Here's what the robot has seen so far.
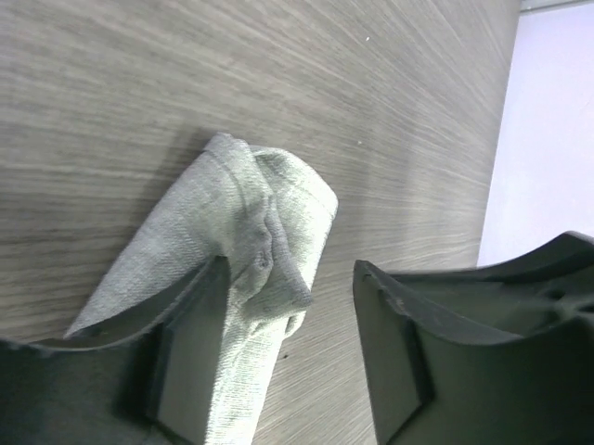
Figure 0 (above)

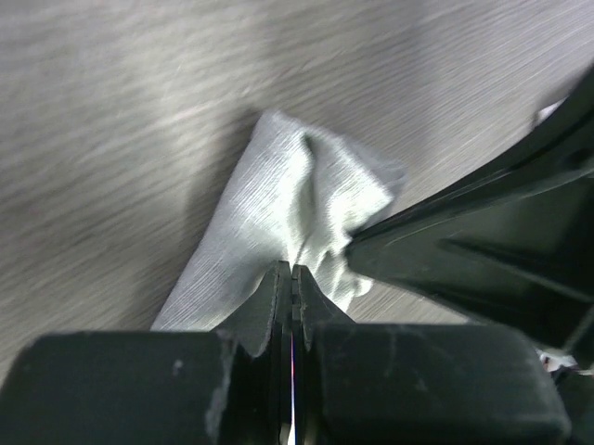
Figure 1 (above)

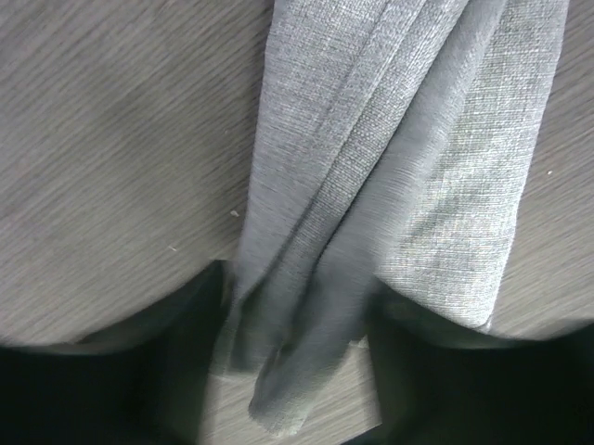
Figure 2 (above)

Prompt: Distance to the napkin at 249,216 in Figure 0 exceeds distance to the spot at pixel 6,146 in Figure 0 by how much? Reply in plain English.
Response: Along the viewing axis, the napkin at 249,216 in Figure 0 lies beyond the spot at pixel 6,146 in Figure 0 by 0.049 m.

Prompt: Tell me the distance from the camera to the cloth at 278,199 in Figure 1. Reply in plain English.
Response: From where the picture was taken, the cloth at 278,199 in Figure 1 is about 0.129 m away.

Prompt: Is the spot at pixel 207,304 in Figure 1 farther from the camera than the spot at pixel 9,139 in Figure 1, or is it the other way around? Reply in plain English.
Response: Looking at the spot at pixel 207,304 in Figure 1 and the spot at pixel 9,139 in Figure 1, the one further back is the spot at pixel 207,304 in Figure 1.

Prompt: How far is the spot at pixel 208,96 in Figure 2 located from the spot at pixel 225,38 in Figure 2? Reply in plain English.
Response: Measured point to point, the spot at pixel 208,96 in Figure 2 and the spot at pixel 225,38 in Figure 2 are 0.022 m apart.

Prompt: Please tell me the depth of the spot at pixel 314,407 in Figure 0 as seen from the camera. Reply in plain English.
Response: The spot at pixel 314,407 in Figure 0 lies at roughly 0.246 m from the camera.

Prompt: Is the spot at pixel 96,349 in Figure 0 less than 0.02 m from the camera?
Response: no

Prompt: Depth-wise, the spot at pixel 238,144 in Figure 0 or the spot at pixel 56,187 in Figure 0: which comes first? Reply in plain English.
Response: Of the spot at pixel 56,187 in Figure 0 and the spot at pixel 238,144 in Figure 0, the one nearer the lens is the spot at pixel 56,187 in Figure 0.

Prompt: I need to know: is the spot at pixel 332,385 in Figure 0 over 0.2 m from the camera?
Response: yes

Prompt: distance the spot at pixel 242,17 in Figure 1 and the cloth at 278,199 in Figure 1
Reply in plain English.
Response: Between the spot at pixel 242,17 in Figure 1 and the cloth at 278,199 in Figure 1, the distance is 0.063 m.

